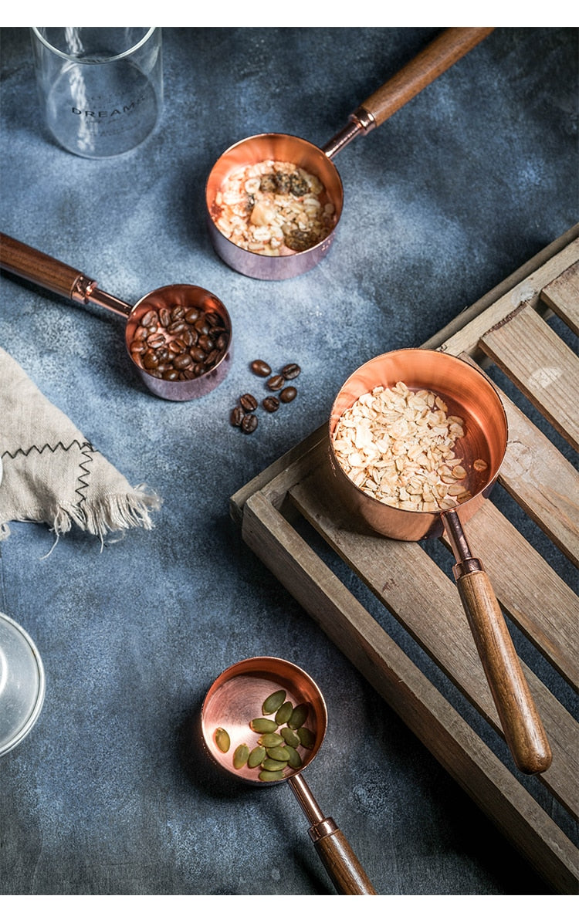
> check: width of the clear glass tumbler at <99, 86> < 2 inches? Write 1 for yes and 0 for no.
0
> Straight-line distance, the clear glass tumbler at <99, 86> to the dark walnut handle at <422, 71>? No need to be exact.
7 inches
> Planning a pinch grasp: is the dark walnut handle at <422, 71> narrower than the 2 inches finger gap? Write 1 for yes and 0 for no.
1
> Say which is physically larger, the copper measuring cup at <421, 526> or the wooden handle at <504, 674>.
the copper measuring cup
